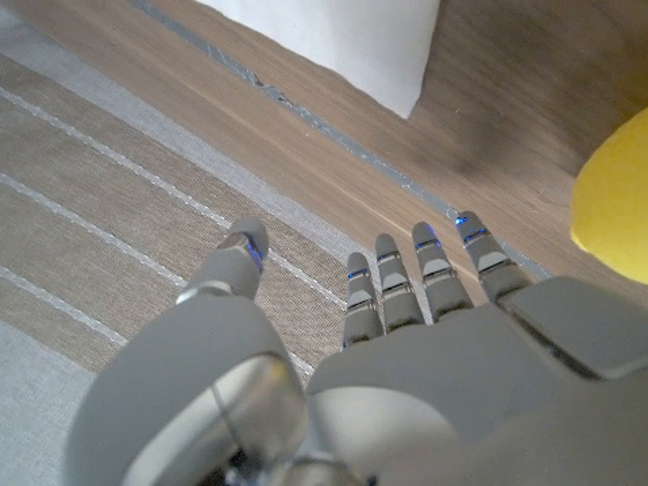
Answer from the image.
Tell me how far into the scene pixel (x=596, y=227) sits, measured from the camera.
0.103 m
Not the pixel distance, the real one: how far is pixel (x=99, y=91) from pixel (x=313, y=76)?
0.498 m
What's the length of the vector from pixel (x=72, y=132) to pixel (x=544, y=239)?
0.659 m
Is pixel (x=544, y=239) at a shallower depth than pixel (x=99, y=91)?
Yes
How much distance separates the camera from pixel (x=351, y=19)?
0.151 m
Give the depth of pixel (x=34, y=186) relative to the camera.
0.499 m
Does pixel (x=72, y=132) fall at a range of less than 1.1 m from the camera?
Yes
